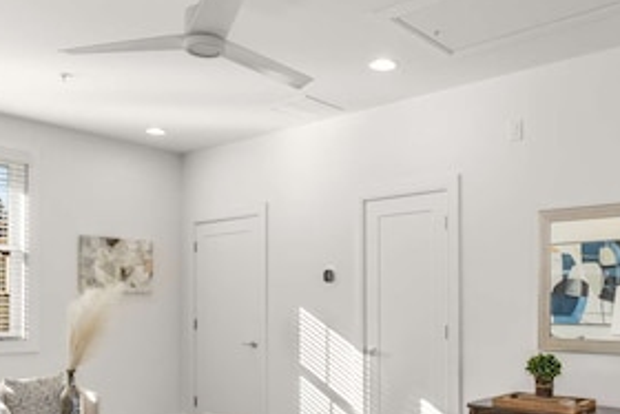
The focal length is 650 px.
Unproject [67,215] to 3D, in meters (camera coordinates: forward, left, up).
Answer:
(5.75, 2.05, -0.11)

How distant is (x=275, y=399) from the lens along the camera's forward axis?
5486mm

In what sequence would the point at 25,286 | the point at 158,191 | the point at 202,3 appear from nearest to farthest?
the point at 202,3, the point at 25,286, the point at 158,191

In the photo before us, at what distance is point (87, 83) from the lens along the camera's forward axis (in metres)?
4.66

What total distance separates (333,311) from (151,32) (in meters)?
2.44

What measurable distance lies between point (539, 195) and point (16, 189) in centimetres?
411

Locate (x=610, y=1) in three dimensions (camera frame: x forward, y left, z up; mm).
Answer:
(3258, -1490, 996)

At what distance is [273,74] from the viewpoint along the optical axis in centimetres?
328

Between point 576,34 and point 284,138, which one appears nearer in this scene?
point 576,34

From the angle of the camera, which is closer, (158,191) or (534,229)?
(534,229)

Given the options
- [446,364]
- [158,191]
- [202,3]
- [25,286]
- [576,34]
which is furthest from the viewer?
[158,191]

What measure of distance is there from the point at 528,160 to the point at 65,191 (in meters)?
3.84

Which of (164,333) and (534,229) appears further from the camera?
(164,333)

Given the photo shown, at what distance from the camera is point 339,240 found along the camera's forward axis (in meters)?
5.18

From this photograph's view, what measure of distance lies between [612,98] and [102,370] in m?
4.62

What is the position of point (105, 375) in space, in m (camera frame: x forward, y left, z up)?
(5.77, 1.82, -1.53)

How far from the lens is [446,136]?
4.61 meters

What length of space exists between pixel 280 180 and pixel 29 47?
2246 millimetres

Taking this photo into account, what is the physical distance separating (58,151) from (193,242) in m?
1.44

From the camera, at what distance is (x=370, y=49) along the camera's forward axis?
398 centimetres

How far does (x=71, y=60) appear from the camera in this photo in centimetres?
429

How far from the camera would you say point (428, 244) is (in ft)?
15.1

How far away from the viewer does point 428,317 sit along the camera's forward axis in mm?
4522
